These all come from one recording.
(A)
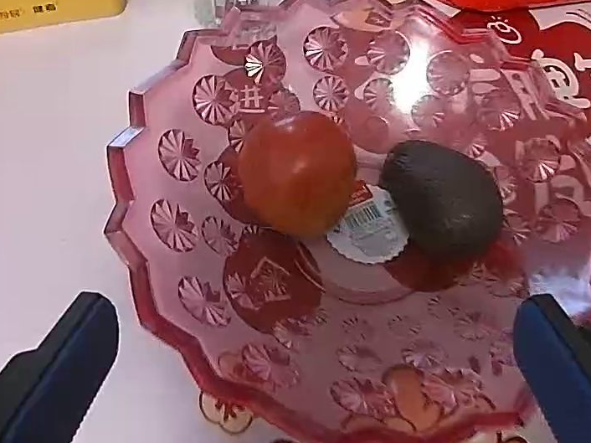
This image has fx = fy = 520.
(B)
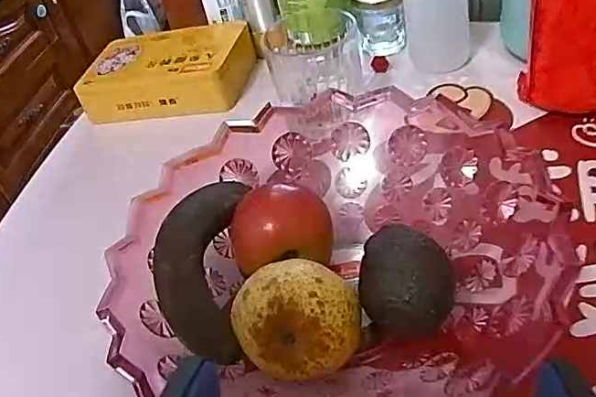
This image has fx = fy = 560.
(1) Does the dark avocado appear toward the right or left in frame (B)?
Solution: right
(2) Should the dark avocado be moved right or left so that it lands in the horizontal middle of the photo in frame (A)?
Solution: left
